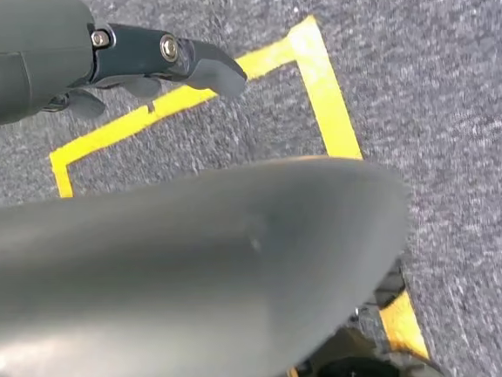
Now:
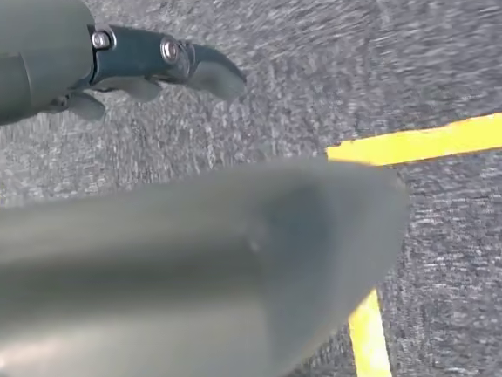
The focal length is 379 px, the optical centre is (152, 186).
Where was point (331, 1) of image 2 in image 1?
out of view
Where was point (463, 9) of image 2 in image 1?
out of view
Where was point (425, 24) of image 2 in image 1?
out of view
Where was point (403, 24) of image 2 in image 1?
out of view
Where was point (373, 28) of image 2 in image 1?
out of view
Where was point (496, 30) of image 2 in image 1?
out of view
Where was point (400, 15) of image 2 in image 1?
out of view
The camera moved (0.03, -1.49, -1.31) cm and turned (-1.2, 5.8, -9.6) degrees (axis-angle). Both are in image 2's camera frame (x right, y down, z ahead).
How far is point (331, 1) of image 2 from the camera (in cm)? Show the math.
In image 1: out of view, so can't triangulate
Estimated depth ≈ 27.3 cm
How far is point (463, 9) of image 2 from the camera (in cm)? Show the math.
In image 1: out of view, so can't triangulate
Estimated depth ≈ 23.6 cm
